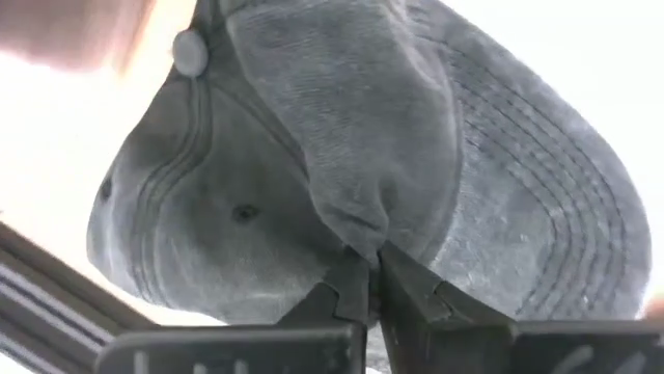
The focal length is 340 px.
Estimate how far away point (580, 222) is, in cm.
11.7
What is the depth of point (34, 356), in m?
0.23
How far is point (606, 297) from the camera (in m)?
0.12
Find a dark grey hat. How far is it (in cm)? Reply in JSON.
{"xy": [349, 125], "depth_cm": 10.4}
